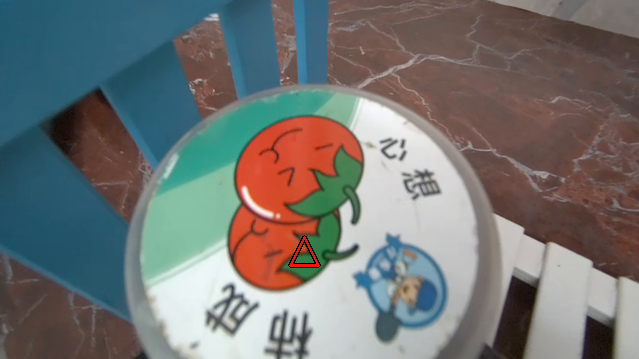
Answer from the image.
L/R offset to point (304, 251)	left by 0.3 cm
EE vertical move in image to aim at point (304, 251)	up
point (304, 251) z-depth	6.7 cm
